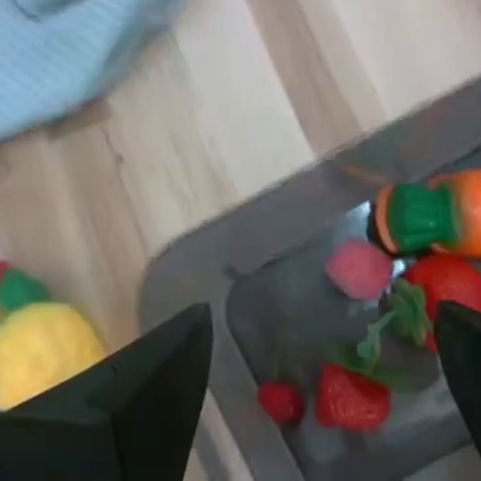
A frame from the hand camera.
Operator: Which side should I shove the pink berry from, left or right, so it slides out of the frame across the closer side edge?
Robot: Left.
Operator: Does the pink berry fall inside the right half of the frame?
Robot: Yes.
